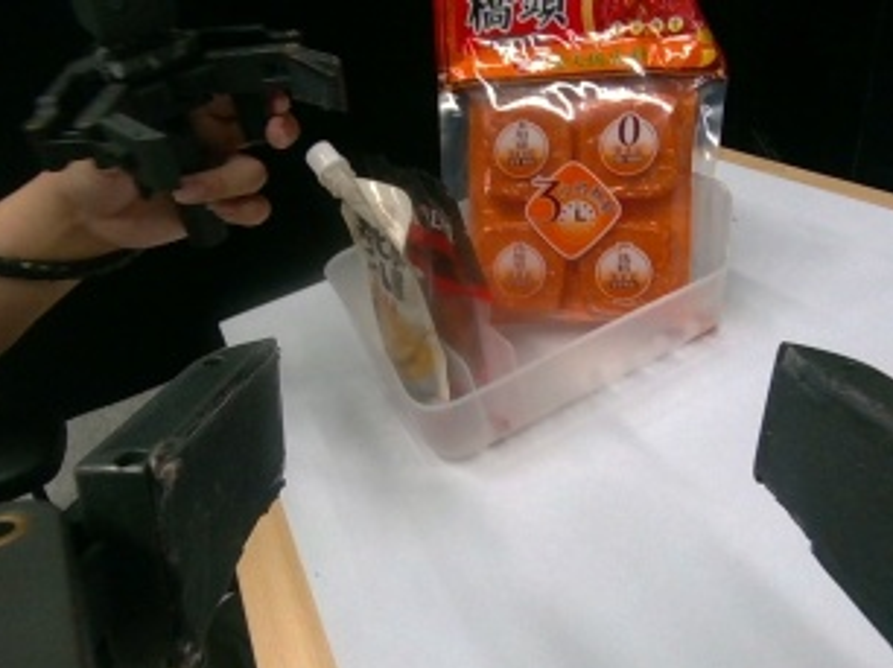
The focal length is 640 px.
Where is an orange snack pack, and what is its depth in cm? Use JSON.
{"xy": [579, 94], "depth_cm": 40.2}
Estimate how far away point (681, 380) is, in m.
0.389
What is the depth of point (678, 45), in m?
0.388
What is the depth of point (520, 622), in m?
0.285
